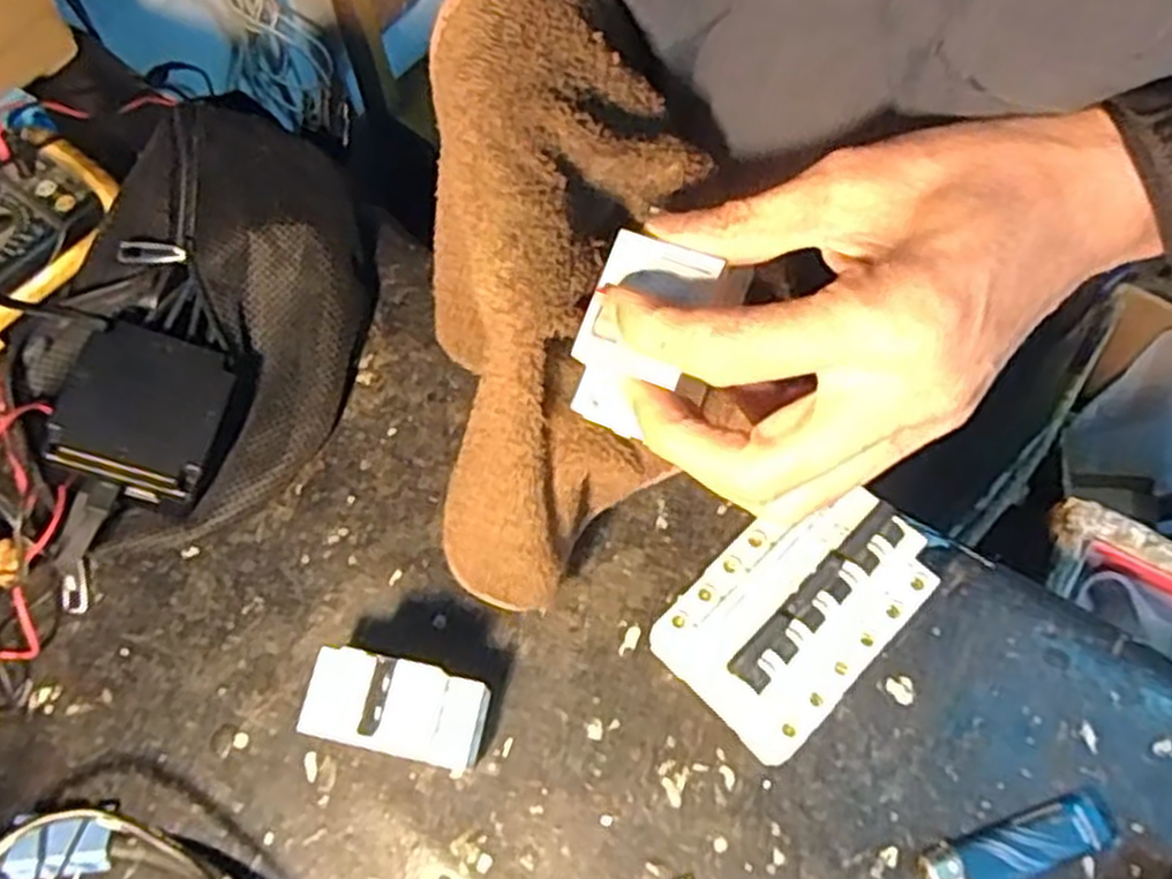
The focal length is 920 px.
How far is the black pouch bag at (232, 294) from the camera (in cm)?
51.2
